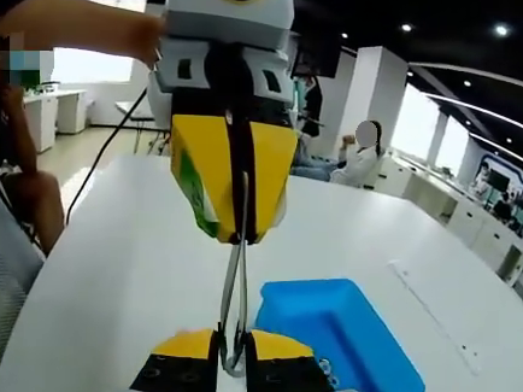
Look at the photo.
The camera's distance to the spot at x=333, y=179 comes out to 216 cm.
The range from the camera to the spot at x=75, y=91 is 295 cm.
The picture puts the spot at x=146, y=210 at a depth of 40 cm.
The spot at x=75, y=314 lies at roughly 18 cm from the camera.
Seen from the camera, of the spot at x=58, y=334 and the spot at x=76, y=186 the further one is the spot at x=76, y=186.
